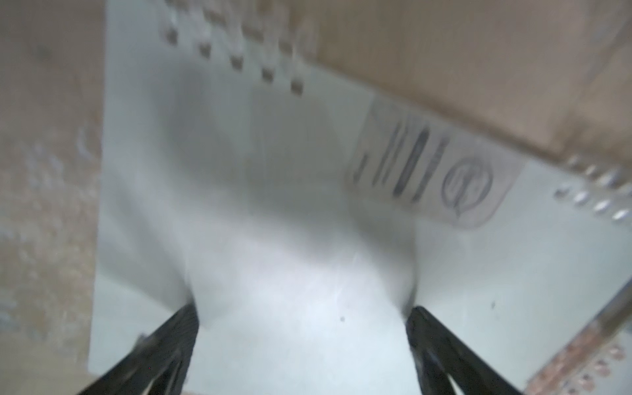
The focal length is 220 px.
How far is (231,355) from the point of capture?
0.097 metres

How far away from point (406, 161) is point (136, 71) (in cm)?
8.2

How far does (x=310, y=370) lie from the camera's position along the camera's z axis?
102 mm

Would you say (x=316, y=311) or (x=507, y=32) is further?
(x=316, y=311)

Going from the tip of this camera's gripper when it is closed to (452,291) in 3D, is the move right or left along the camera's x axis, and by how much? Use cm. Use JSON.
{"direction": "right", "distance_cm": 6.0}

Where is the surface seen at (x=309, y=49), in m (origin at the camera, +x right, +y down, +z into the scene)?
(0.001, -0.036, 0.060)

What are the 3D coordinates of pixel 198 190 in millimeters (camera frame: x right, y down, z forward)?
(-35, -1, 72)

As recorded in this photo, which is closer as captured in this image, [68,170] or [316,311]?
[68,170]

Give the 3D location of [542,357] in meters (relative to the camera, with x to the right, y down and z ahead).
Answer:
(0.112, 0.073, 0.104)

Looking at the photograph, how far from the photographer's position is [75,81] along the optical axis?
0.060 m

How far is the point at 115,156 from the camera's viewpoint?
0.067 m

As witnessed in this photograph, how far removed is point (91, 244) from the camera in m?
0.076

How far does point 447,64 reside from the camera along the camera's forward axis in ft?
0.206

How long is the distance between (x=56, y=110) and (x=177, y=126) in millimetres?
33

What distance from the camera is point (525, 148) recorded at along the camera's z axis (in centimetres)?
7.2

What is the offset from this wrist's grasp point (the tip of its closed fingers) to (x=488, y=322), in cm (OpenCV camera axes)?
(8.0, 0.3, 0.1)

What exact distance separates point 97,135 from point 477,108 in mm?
114

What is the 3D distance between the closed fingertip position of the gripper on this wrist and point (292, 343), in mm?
13

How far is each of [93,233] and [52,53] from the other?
5.1 cm

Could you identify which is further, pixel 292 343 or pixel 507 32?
pixel 292 343

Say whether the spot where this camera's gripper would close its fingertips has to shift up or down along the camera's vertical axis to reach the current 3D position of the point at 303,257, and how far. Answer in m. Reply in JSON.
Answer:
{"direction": "up", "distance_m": 0.028}

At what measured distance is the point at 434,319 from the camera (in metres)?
0.083

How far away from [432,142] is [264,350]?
0.335 ft

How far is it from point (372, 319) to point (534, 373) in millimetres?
91

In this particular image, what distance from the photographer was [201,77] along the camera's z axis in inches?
2.41
